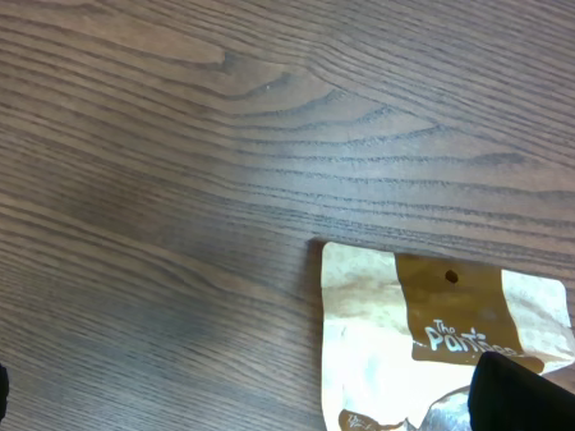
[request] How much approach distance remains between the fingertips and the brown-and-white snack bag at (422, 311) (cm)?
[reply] 12.5 cm
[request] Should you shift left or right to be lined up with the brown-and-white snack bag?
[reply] right
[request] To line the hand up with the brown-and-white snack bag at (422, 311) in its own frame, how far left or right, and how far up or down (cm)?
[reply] 11.4 cm right, then 7.5 cm down
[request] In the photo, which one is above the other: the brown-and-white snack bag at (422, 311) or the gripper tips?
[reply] the brown-and-white snack bag at (422, 311)
